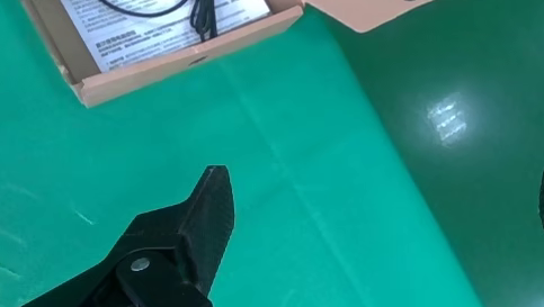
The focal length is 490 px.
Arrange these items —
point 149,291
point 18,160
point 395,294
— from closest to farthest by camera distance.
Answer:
1. point 149,291
2. point 18,160
3. point 395,294

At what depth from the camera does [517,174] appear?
50.4 centimetres

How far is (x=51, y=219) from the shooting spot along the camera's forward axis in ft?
1.24

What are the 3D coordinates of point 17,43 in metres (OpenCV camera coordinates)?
(-0.181, -0.080, 0.390)

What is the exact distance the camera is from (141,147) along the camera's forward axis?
1.321 ft

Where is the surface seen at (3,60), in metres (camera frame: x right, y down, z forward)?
(-0.188, -0.067, 0.386)

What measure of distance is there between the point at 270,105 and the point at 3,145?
19.8 cm

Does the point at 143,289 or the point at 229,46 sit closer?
the point at 143,289

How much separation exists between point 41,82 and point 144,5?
0.10 metres

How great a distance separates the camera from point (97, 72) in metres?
0.39

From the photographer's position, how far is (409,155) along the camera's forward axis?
0.47 meters

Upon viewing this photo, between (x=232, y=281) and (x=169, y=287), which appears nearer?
(x=169, y=287)

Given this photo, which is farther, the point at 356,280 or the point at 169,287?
the point at 356,280

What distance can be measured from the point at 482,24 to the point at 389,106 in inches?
6.13

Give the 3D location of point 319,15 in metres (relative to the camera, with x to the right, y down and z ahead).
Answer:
(0.046, -0.131, 0.462)

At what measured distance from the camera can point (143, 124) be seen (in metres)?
0.41

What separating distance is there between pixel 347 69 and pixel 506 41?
0.658 feet

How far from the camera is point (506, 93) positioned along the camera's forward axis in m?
0.51

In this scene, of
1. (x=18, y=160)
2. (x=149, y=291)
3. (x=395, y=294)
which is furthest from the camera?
(x=395, y=294)

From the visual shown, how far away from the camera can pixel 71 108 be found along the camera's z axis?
393 millimetres

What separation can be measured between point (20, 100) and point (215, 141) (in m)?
0.14

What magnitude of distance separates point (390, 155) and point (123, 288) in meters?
0.39

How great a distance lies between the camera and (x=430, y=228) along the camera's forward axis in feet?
1.52
